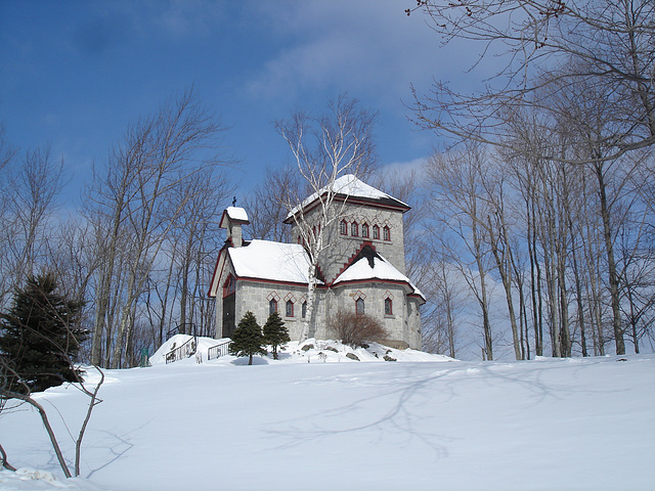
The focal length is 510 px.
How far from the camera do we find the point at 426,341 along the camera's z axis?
39.0 m

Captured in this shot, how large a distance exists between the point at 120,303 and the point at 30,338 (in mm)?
20223

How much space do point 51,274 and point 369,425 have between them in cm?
1093

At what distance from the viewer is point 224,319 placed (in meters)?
26.7

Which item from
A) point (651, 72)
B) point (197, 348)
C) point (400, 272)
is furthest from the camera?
point (400, 272)

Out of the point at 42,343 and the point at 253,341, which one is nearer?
the point at 42,343

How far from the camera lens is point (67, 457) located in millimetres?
6754

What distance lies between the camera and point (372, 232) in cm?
2844

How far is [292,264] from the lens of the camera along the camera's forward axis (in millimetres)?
26922

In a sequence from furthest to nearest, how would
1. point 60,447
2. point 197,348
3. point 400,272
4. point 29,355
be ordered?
point 400,272, point 197,348, point 29,355, point 60,447

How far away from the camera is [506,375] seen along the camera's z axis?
889 centimetres

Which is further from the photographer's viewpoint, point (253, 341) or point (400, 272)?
point (400, 272)

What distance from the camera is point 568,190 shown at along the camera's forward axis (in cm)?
1970

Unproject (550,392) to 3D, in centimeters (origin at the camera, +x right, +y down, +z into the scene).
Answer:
(313, 207, 713)

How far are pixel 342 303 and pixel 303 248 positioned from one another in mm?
4752

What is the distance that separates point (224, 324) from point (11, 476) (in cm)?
2220

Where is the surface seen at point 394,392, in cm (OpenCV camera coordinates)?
(111, 244, 843)

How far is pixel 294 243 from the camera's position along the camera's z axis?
30391 millimetres

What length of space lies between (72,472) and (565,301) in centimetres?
1813

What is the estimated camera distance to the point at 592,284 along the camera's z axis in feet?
71.0

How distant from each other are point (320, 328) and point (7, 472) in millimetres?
21598

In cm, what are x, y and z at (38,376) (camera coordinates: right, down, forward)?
(-741, 337, 1299)

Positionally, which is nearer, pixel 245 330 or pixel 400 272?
pixel 245 330
